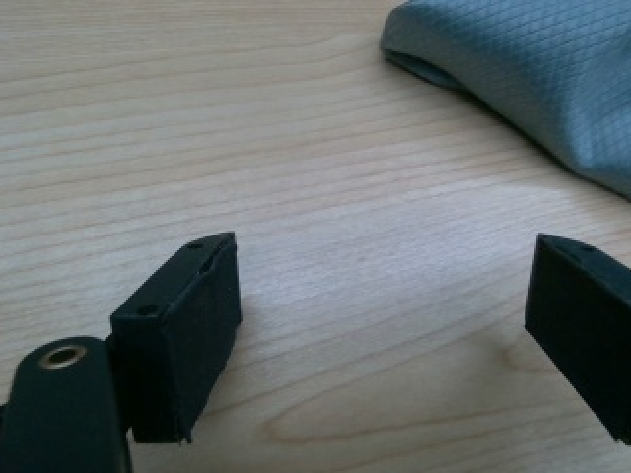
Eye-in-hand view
Which sits closer to the camera, the spot at (x=391, y=436) or the spot at (x=87, y=241), in this frame?

The spot at (x=391, y=436)

Need to know if the spot at (x=346, y=391) is further from the camera than the cloth at pixel (x=594, y=89). (yes/no)

No

How far away from the viewer does the spot at (x=474, y=205) sit? A rough figure will do.

Around 126 millimeters

does the spot at (x=133, y=280) sit further than 45 millimeters away from the lens
(yes/no)

Yes

Quick check: how far is the spot at (x=133, y=280) from the spot at (x=50, y=123)? A rough figure will do.

Around 63 millimeters

how far apart the spot at (x=391, y=436) and the spot at (x=30, y=194)
A rough figure will do.

Around 114 millimeters

The cloth at pixel (x=594, y=89) to the spot at (x=87, y=241), how far? A rough figure will do.

Around 152 millimeters

